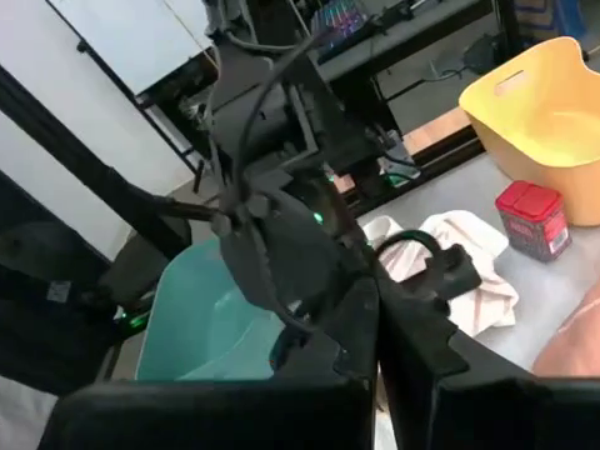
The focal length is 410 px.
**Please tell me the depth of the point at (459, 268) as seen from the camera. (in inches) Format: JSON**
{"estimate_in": 11.2}

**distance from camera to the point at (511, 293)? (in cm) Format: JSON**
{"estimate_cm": 42.2}

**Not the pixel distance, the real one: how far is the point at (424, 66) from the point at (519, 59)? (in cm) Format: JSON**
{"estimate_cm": 252.0}

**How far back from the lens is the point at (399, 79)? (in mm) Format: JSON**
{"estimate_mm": 2937}

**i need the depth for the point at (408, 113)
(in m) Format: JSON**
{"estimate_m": 2.524}

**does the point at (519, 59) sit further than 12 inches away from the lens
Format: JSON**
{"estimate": true}

